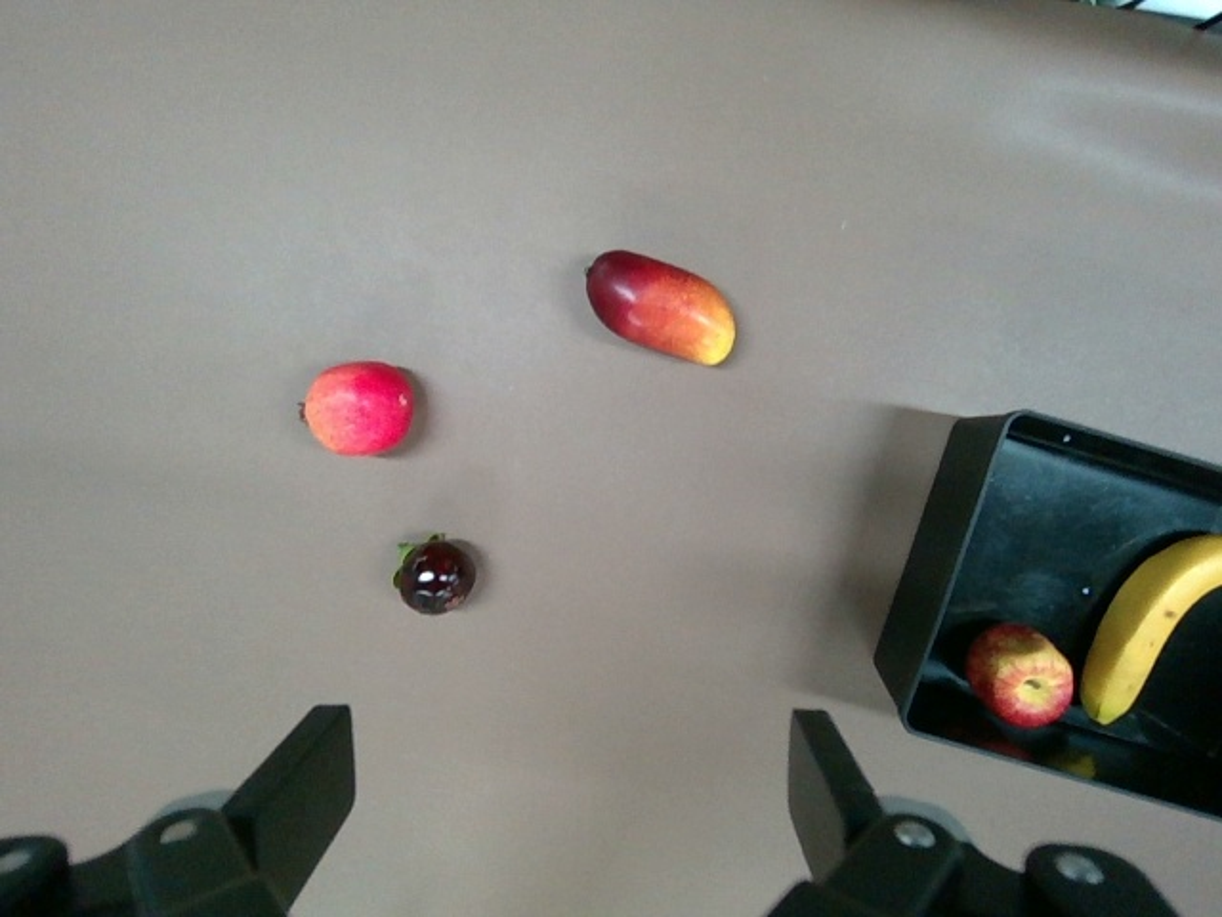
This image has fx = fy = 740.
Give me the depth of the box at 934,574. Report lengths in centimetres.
around 54.5 cm
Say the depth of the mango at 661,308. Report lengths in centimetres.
around 54.0 cm
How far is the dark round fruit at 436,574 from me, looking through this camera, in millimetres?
around 580 mm
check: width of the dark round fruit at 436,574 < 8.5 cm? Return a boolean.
true
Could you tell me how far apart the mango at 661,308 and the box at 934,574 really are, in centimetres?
around 28.1 cm
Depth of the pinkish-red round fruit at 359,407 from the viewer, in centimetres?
around 54.5 cm
